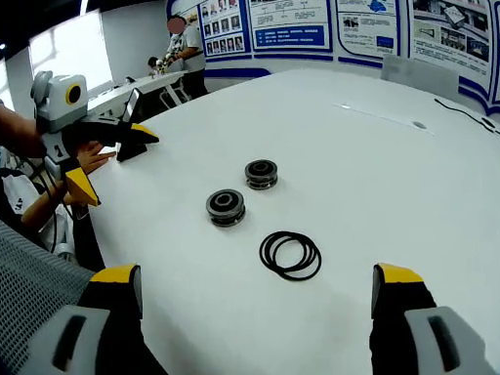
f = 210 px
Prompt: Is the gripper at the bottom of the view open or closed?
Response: It is open.

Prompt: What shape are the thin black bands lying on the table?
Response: They are thin, round loops.

Prompt: 0.055 m wide hole, the wheels @ (226, 208) pass or not
Response: Yes

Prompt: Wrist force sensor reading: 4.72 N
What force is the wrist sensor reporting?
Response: The wrist sensor is reporting a force of 4.72 N.

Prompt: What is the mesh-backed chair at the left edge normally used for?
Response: It is normally used for sitting on.

